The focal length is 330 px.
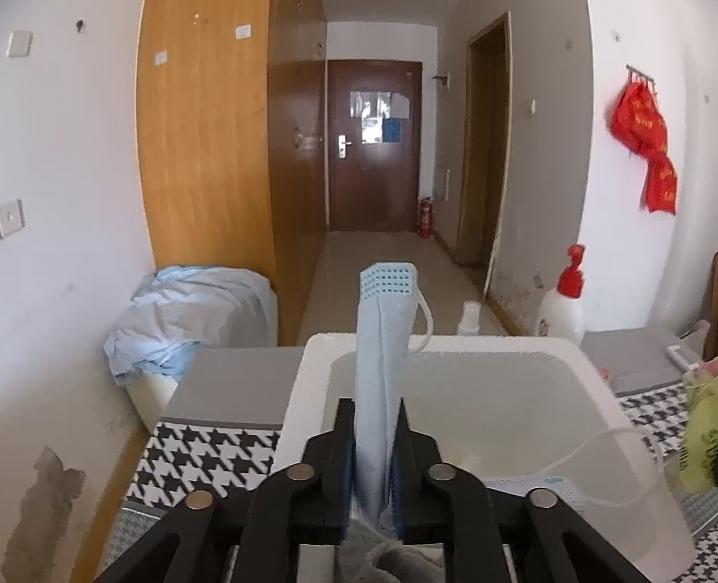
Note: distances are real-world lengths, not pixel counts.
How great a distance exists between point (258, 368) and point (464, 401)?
30.7 centimetres

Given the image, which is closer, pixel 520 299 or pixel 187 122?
pixel 187 122

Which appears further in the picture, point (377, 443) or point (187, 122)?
point (187, 122)

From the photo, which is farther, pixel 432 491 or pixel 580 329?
pixel 580 329

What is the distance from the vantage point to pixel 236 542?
2.31 inches

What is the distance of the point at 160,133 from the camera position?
3.477 feet

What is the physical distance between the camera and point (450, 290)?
2.396 metres

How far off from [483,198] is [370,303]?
276.8cm

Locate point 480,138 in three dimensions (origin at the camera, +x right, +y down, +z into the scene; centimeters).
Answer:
(95.6, -125.5, 234.7)

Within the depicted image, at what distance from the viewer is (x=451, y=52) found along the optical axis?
2513 millimetres

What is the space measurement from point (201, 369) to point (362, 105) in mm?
3543

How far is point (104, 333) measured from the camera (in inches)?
36.68

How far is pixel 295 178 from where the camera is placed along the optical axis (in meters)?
1.754

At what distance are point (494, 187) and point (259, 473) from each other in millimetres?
2498

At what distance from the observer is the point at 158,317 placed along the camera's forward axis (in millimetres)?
1019

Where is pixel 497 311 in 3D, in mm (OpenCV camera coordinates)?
(888, 115, 1999)

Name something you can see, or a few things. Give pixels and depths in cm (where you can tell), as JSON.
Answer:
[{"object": "grey cloth", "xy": [394, 567]}, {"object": "white foam box", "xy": [475, 346], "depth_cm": 19.3}, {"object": "folded blue face mask", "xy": [386, 325], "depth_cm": 10.2}]

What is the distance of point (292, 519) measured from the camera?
0.061m
